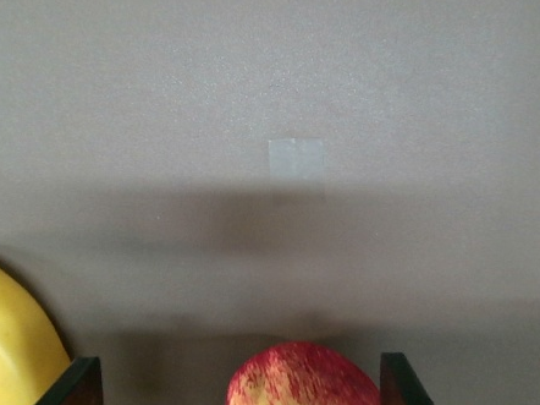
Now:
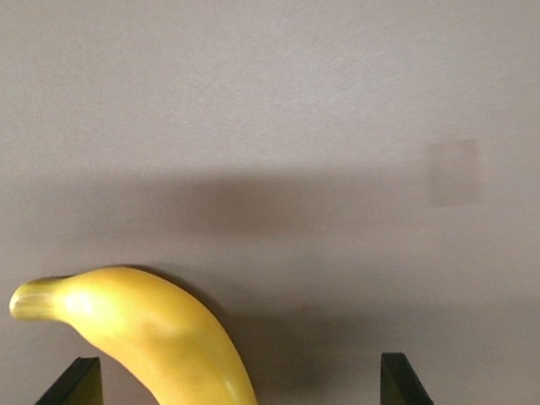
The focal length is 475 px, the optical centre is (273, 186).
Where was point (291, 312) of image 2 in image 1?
[122, 305]
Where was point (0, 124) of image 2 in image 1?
out of view
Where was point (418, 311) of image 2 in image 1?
[255, 314]
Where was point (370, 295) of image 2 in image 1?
[205, 294]
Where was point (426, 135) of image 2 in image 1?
[272, 129]
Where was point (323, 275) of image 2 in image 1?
[156, 269]
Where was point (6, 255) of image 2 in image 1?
out of view
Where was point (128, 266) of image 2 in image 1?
out of view
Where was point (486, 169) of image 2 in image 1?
[333, 170]
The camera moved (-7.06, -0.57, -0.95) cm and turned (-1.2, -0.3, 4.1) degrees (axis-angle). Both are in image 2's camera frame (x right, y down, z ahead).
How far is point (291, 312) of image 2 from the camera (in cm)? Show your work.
Match in image 1: (122, 305)
Lens distortion: small
With the camera's turn undone = (122, 305) rotated by (1.2, 0.3, -4.1) degrees = (134, 305)
Shift in x = 134 - 291 = -157 px
Pixels from centre = 134 - 273 = -139 px
Depth = (focal length * move right - pixels from centre * move ahead) / shift = (475 * (-7.06) - (-139) * (-0.95)) / (-157) = (-3353.5 - 132.05) / (-157) = -3485.55 / (-157) = 22.2 cm
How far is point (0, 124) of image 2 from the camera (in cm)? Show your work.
Match in image 1: out of view, so can't triangulate
Estimated depth ~ 21.1 cm
